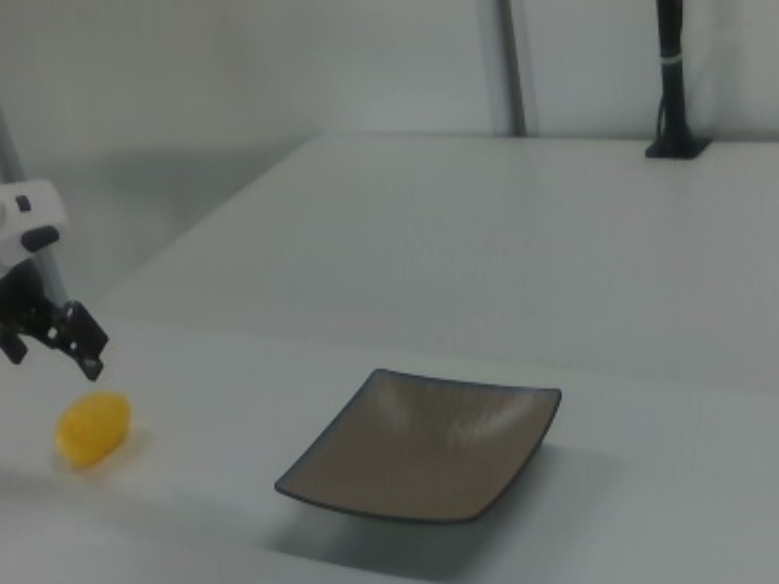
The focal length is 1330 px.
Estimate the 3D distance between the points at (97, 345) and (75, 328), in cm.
3.6
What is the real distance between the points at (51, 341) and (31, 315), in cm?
3.5
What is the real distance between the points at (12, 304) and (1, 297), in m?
0.013
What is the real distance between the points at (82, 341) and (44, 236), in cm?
11.6
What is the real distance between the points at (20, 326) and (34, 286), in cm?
4.7
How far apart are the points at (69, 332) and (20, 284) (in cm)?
6.4
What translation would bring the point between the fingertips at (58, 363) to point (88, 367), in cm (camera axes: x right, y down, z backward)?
3.9, 0.6, 3.6
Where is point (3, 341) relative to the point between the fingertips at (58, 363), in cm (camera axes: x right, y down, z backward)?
-5.0, -2.1, 1.6
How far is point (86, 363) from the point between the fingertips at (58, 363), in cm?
5.8
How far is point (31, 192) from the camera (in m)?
1.192
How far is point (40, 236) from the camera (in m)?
1.176
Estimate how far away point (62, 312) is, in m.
1.237
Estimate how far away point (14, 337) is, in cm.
133.9
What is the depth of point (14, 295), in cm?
120.8
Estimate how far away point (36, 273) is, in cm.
123.1
